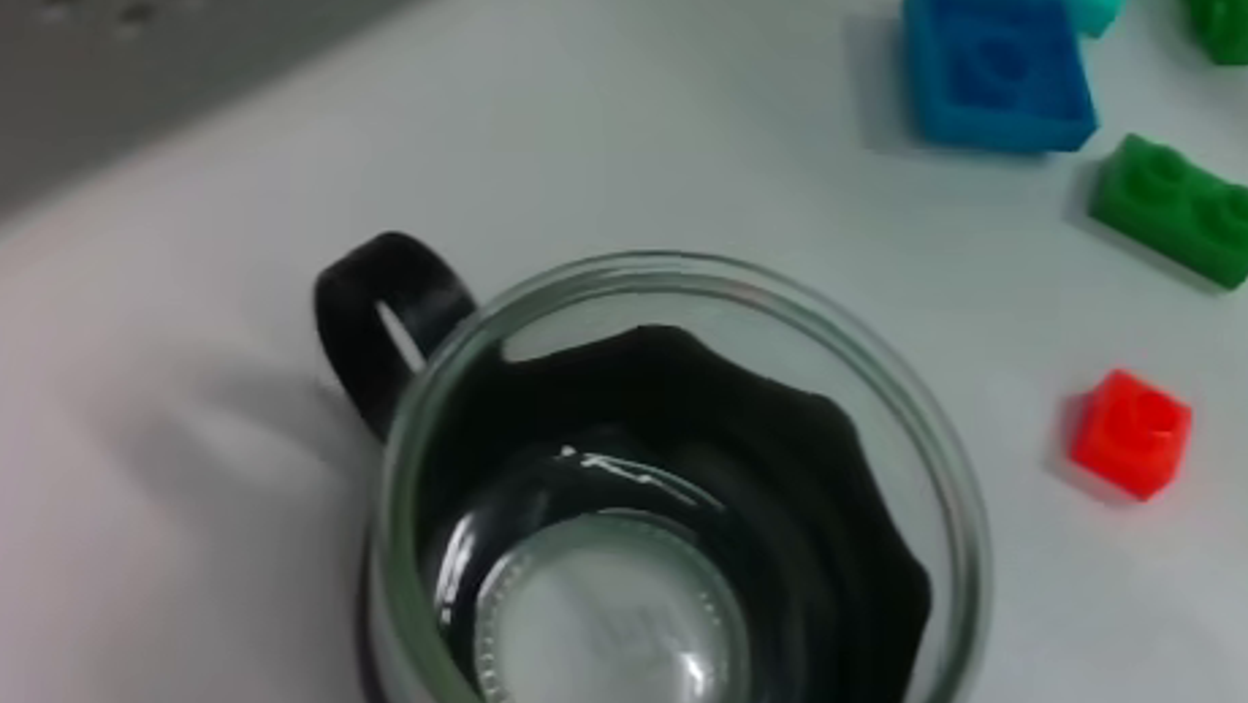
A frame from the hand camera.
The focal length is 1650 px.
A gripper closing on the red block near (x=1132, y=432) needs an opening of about 17 mm.
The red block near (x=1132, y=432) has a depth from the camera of 274 mm.
